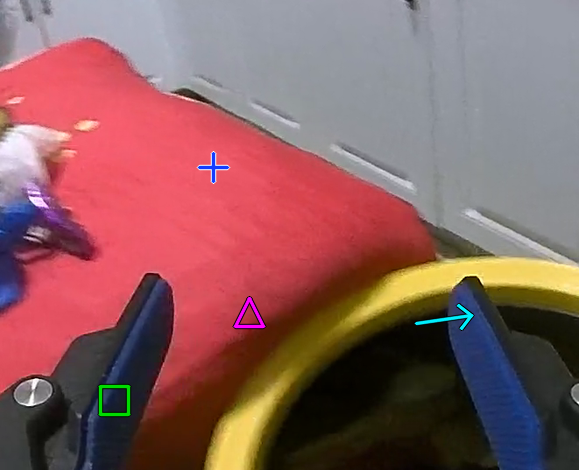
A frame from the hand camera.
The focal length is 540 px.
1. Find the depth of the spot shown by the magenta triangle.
27 centimetres
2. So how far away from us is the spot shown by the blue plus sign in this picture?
37 centimetres
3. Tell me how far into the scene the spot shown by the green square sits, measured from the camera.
9 centimetres
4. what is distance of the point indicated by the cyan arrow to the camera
11 centimetres
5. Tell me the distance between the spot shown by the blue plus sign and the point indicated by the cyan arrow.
28 centimetres
